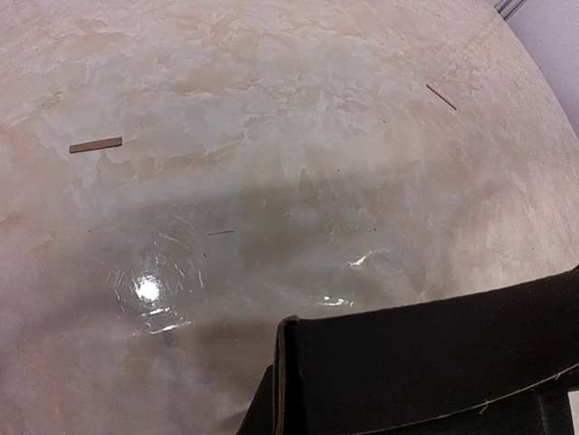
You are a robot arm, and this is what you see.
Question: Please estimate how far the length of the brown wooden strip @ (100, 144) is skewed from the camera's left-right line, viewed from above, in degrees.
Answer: 16°.

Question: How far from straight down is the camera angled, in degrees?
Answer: 26°.

